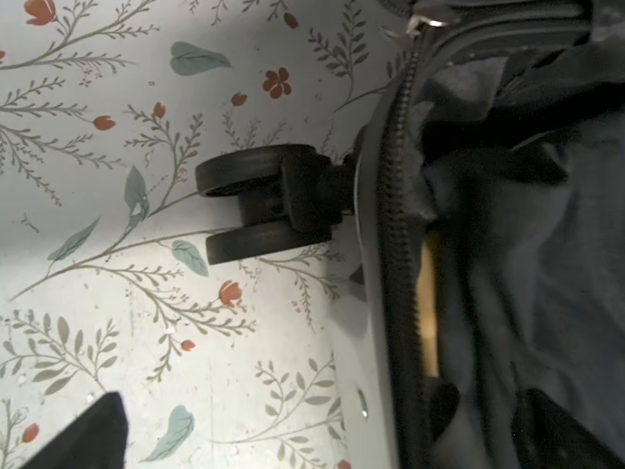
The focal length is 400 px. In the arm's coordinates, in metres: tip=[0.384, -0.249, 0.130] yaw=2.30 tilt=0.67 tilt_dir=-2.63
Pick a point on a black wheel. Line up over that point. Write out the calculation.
Black wheel: pixel (231, 173)
Spot straight below the gripper: (278, 336)
Error right in the image ≈ -0.024 m
Error up in the image ≈ 0.069 m
Image right, in the arm's axes = (cos(yaw), sin(yaw)) = (cos(2.30), sin(2.30)) = (-0.666, 0.746)
Image up, in the arm's axes = (-sin(yaw), cos(yaw)) = (-0.746, -0.666)
Move = error right * image right + error up * image up = -0.024 * (-0.666, 0.746) + 0.069 * (-0.746, -0.666) = (-0.035, -0.064) m
New position = tip + move = (0.384, -0.249) + (-0.035, -0.064) = (0.349, -0.313) m
Distance to move = sqrt((-0.035)^2 + (-0.064)^2) = 0.073 m
Lined up already (within 0.02 m)? 0.073 >= 0.02, so no
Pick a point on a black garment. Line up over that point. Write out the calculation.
Black garment: pixel (599, 298)
Spot straight below the gripper: (278, 336)
Error right in the image ≈ 0.107 m
Error up in the image ≈ 0.022 m
Image right, in the arm's axes = (cos(yaw), sin(yaw)) = (cos(2.30), sin(2.30)) = (-0.666, 0.746)
Image up, in the arm's axes = (-sin(yaw), cos(yaw)) = (-0.746, -0.666)
Move = error right * image right + error up * image up = 0.107 * (-0.666, 0.746) + 0.022 * (-0.746, -0.666) = (-0.088, 0.065) m
New position = tip + move = (0.384, -0.249) + (-0.088, 0.065) = (0.296, -0.184) m
Distance to move = sqrt((-0.088)^2 + 0.065^2) = 0.109 m
Lined up already (within 0.02 m)? 0.109 >= 0.02, so no
